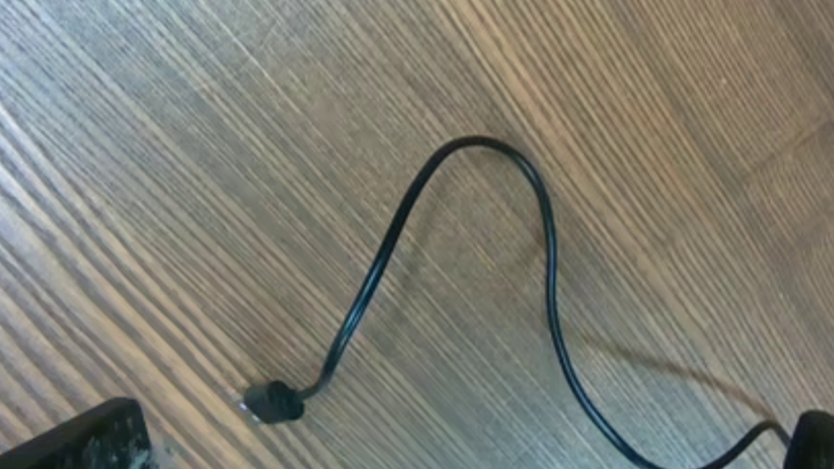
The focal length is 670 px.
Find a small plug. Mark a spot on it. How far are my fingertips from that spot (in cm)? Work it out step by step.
Where the fingertips would meet: at (470, 442), depth ≈ 9.5 cm
Small plug: at (273, 400), depth ≈ 22.4 cm
Forward = object depth - fingertip depth = 22.4 - 9.5 = 12.9 cm
Right of the fingertips ≈ -6.8 cm
Down from the fingertips ≈ 3.1 cm
Total distance = sqrt(forward^2 + right^2 + down^2) = sqrt(12.9^2 + (-6.8)^2 + 3.1^2) = 14.9 cm
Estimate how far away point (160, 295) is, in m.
0.212
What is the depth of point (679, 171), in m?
0.243
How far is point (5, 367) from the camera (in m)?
0.205
